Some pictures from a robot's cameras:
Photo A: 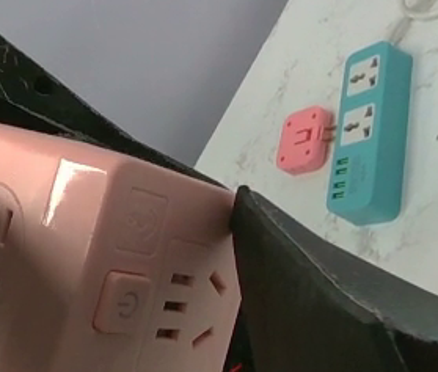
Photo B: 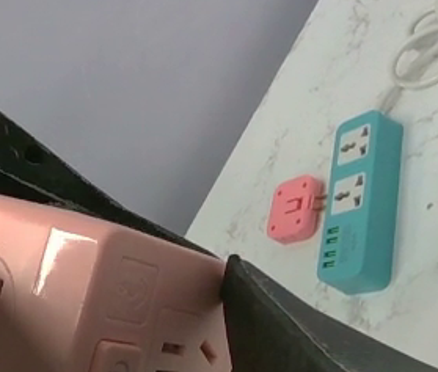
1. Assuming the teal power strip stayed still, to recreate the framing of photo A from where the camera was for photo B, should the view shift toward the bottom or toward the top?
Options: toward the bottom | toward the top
toward the bottom
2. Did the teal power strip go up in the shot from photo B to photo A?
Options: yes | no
yes
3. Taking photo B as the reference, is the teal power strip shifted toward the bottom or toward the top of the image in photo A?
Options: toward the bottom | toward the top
toward the top
